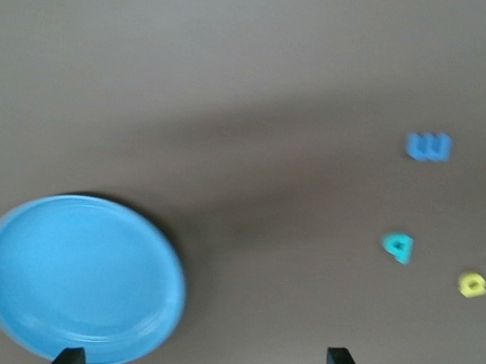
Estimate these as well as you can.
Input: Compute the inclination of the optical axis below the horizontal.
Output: Approximately 73 degrees.
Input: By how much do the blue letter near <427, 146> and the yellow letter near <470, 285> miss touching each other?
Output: Approximately 5 in.
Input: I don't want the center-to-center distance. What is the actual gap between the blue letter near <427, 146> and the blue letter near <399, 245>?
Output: Approximately 3 in.
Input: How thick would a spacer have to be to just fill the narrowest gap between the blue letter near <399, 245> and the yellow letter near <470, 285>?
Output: Approximately 3 in.
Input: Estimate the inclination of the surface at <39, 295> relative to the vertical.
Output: Approximately 85 degrees.
